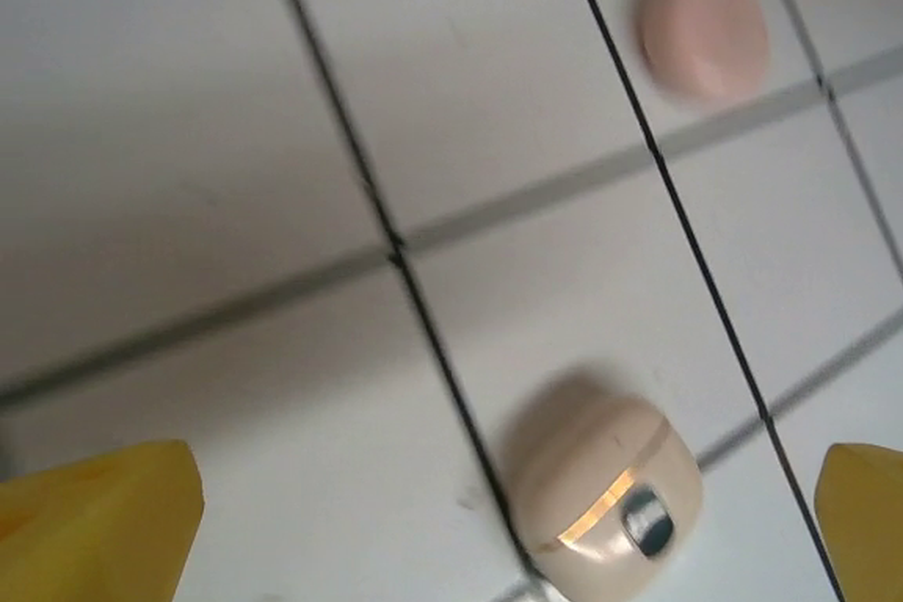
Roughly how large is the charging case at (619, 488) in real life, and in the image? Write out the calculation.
Real size ≈ 5.3 cm
Endpoints: (540, 569), (676, 432)
Size in pixels = √((676 − 540)² + (569 − 432)²) = 193 px
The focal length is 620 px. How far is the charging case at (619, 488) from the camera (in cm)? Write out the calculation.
Depth = focal length × real size ÷ size in pixels = 620 × 5.3 ÷ 193 = 17.0 cm
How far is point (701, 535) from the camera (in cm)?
19.7
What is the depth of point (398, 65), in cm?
18.4
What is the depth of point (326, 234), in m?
0.167
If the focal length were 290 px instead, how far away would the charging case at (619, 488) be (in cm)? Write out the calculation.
Depth = focal length × real size ÷ size in pixels = 290 × 5.3 ÷ 193 = 8.0 cm
